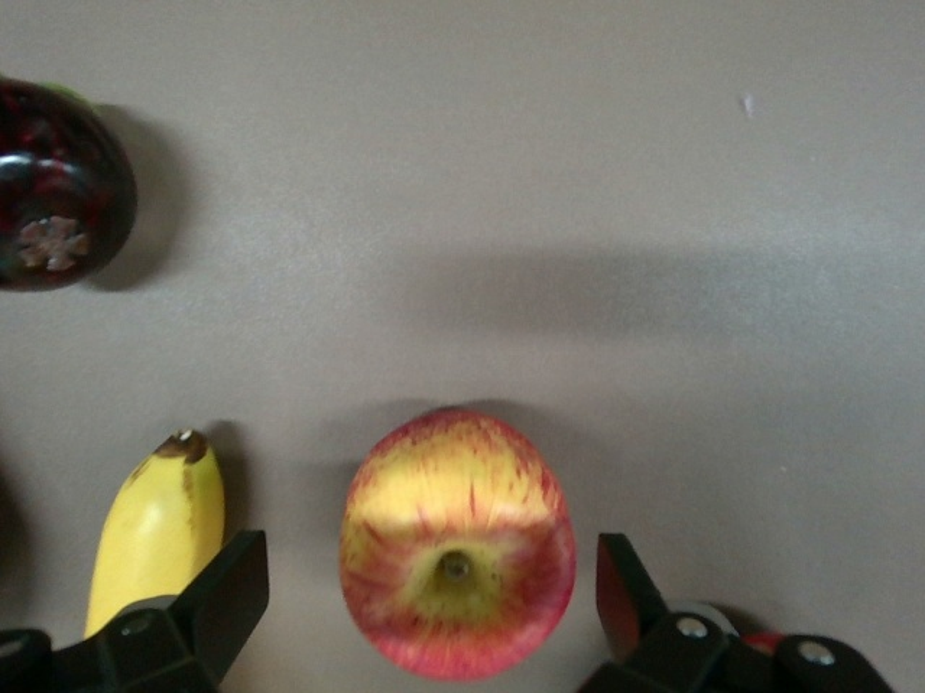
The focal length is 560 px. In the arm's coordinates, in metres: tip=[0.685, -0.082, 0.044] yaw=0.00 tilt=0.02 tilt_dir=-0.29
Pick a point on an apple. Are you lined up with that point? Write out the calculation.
Apple: at (457, 563)
Spot straight below the gripper: (431, 564)
Gap right in the image ≈ 0.008 m
Gap up in the image ≈ 0.005 m
Image right, in the arm's axes = (cos(yaw), sin(yaw)) = (cos(0.00), sin(0.00)) = (1.000, 0.000)
Image up, in the arm's axes = (-sin(yaw), cos(yaw)) = (0.000, 1.000)
Move = gap right × image right + gap up × image up = 0.008 × (1.000, 0.000) + 0.005 × (0.000, 1.000) = (0.008, 0.005) m
Target = tip + move = (0.685, -0.082) + (0.008, 0.005) = (0.693, -0.077) m
Length of the move = √(0.008² + 0.005²) = 0.009 m
Lined up (within 0.02 m)? 0.009 < 0.02, so yes
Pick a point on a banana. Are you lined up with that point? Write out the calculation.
Banana: at (152, 536)
Spot straight below the gripper: (431, 564)
Gap right in the image ≈ -0.089 m
Gap up in the image ≈ 0.004 m
Image right, in the arm's axes = (cos(yaw), sin(yaw)) = (cos(0.00), sin(0.00)) = (1.000, 0.000)
Image up, in the arm's axes = (-sin(yaw), cos(yaw)) = (0.000, 1.000)
Move = gap right × image right + gap up × image up = -0.089 × (1.000, 0.000) + 0.004 × (0.000, 1.000) = (-0.089, 0.004) m
Target = tip + move = (0.685, -0.082) + (-0.089, 0.004) = (0.596, -0.078) m
Length of the move = √((-0.089)² + 0.004²) = 0.089 m
Lined up (within 0.02 m)? 0.089 ≥ 0.02, so no
